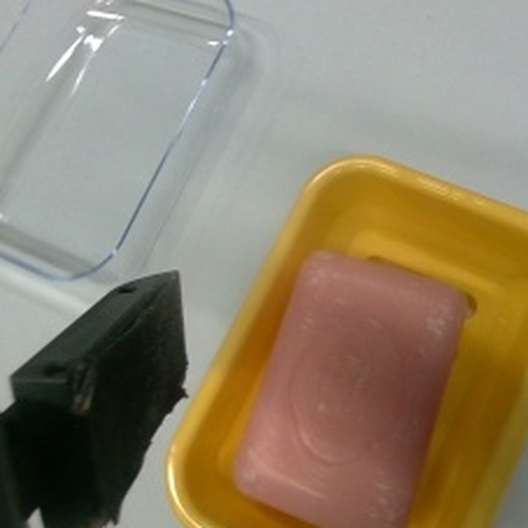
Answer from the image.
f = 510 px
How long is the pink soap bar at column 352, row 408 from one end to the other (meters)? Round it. Around 0.08 m long.
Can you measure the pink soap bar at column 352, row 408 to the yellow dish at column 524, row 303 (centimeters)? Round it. That's roughly 7 cm.
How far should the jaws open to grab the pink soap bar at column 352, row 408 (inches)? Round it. roughly 2 in
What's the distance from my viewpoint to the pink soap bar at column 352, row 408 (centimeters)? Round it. That's 14 cm.
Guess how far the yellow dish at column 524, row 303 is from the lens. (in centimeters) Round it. The camera is 16 cm from the yellow dish at column 524, row 303.
